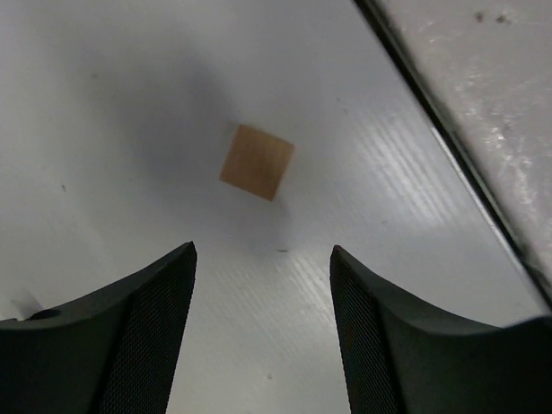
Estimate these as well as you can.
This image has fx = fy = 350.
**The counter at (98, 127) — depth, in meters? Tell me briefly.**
The distance between the lens and the counter at (98, 127) is 0.202 m.

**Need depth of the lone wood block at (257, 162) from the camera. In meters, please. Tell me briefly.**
The z-distance from the camera to the lone wood block at (257, 162) is 0.203 m.

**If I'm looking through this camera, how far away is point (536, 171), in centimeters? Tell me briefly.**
The distance between the lens and point (536, 171) is 19.4 cm.

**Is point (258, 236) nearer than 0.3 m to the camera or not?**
yes

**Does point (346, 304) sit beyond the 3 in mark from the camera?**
yes

